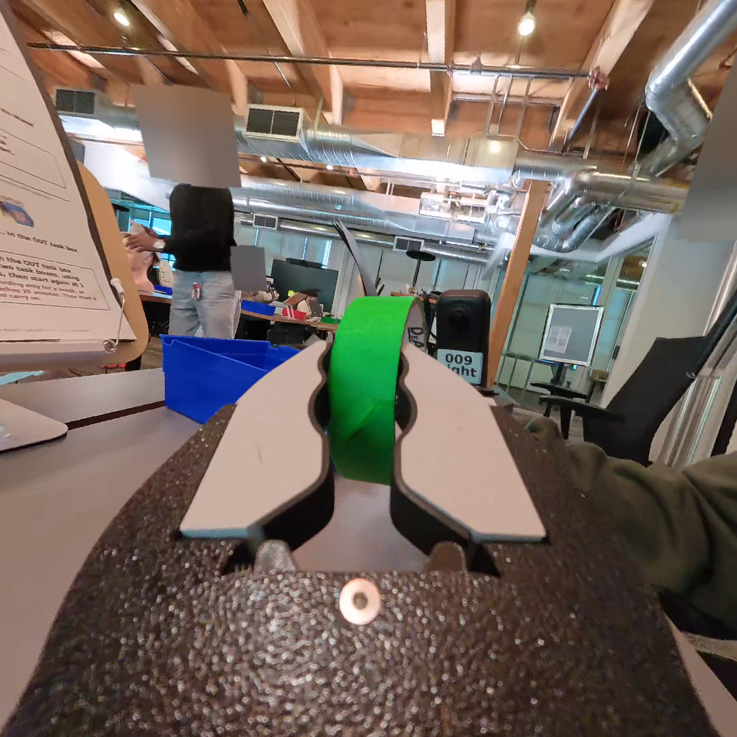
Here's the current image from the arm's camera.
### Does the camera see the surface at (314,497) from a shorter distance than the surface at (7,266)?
yep

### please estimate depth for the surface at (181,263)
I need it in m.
1.74

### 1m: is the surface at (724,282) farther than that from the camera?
yep

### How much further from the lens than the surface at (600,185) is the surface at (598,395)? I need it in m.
1.91

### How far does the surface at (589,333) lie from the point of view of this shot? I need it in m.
1.77

